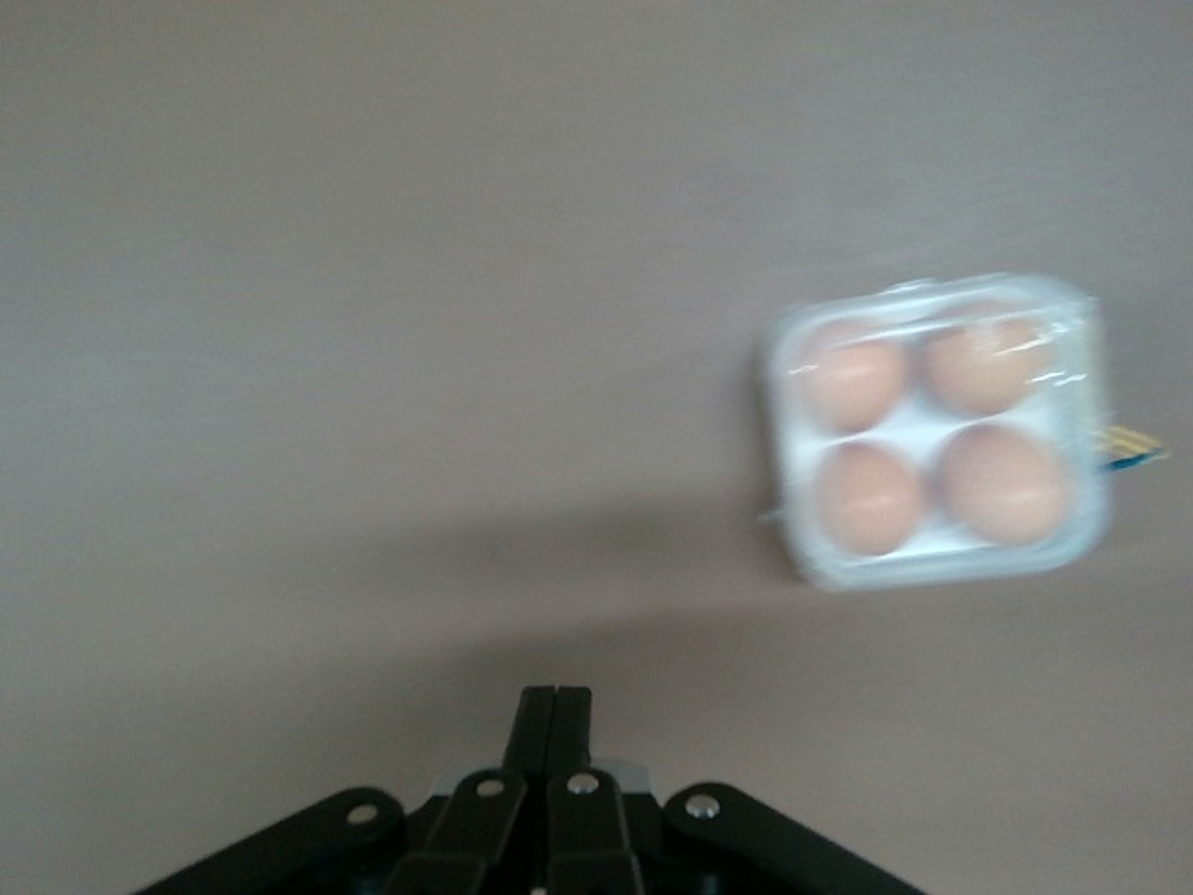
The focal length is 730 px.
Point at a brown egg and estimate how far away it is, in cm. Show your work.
Position in the image: (983, 364)
Edges: (987, 321), (987, 414)
Span in the image = 414 - 321 = 93 px
Actual span ≈ 3.2 cm
Distance = focal length · actual span / span in the image = 730 · 3.2 / 93 = 25.1 cm
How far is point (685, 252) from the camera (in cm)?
29.5
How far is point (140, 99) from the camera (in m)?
0.327
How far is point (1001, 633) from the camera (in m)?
0.291
